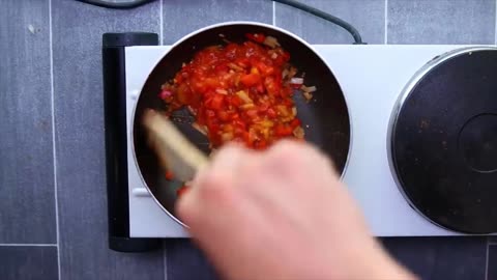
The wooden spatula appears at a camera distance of 76 centimetres.
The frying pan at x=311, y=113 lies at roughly 79 centimetres from the camera.
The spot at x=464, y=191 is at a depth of 78 centimetres.
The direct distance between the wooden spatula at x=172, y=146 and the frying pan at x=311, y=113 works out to 14 centimetres.
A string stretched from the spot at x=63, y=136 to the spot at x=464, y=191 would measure 44 centimetres.
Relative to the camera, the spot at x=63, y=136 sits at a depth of 90 centimetres.
